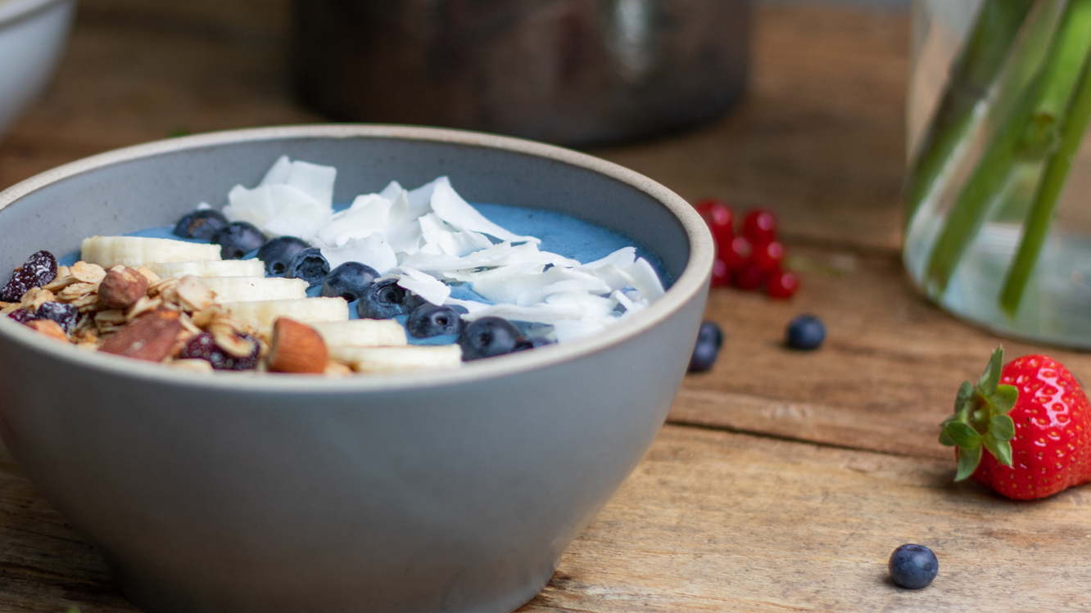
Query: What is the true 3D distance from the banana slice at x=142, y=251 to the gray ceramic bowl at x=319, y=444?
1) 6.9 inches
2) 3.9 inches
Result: 2) 3.9 inches
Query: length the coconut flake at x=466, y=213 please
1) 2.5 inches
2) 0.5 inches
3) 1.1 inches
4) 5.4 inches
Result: 3) 1.1 inches
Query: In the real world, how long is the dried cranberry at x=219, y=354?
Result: 0.6 inches.
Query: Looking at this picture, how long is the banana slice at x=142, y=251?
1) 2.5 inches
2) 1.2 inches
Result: 2) 1.2 inches
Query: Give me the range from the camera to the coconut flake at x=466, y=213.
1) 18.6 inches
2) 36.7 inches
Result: 1) 18.6 inches
